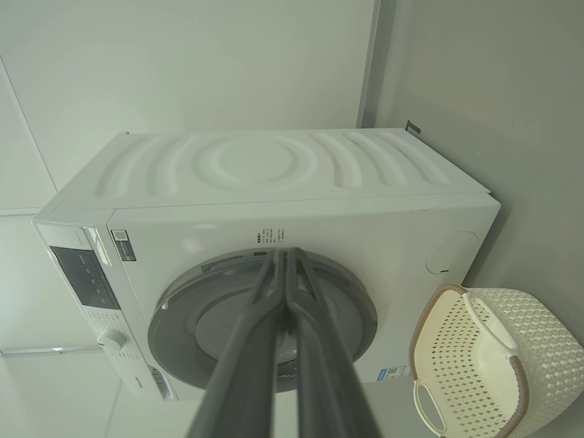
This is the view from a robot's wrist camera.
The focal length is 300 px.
distance camera to the point at x=315, y=71: 92.1 cm
the point at x=212, y=90 depth from viewpoint: 88.2 cm
far object the point at x=246, y=19 vs the point at x=350, y=90: The point at x=350, y=90
